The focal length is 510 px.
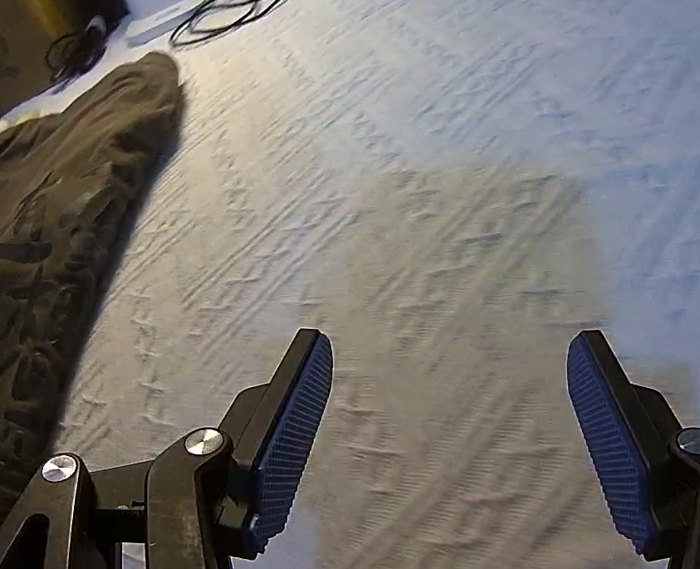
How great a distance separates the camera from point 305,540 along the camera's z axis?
0.16m

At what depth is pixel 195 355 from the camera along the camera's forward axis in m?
0.23

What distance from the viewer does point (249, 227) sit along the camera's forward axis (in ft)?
0.85

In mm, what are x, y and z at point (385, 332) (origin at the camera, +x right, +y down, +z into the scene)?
(13, 18, 197)

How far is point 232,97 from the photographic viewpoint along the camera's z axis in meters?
0.34

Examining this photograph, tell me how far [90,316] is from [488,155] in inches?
8.81

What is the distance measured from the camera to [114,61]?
46.9 centimetres

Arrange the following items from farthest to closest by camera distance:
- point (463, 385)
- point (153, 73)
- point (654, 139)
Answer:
point (153, 73), point (654, 139), point (463, 385)

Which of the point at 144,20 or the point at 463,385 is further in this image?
the point at 144,20

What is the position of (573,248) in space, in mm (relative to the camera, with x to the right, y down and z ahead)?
(87, -13, 189)

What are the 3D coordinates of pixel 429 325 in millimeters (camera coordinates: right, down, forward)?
(30, 15, 193)

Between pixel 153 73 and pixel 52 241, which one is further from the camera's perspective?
pixel 153 73

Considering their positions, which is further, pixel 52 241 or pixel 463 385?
pixel 52 241

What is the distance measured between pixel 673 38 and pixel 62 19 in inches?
23.54

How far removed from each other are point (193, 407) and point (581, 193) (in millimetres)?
188

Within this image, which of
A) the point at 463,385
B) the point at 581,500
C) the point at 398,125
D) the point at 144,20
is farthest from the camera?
the point at 144,20

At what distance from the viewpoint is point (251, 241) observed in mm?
254

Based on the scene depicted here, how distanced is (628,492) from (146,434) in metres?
0.20

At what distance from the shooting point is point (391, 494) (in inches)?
6.36

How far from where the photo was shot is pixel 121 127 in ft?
0.97

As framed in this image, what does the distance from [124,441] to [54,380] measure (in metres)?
0.05

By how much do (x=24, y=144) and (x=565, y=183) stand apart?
1.398 feet

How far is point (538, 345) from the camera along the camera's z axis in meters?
0.17
